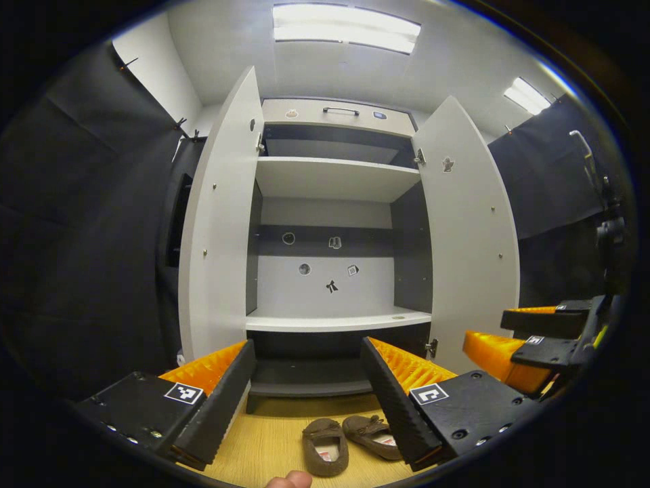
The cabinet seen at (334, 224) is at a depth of 66.7 centimeters.
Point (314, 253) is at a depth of 64.3 centimeters.
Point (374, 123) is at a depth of 53.2 centimeters.
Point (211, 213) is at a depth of 22.5 centimeters.
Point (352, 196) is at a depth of 65.6 centimeters.
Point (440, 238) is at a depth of 42.3 centimeters.
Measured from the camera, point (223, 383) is 7.6 centimeters away.
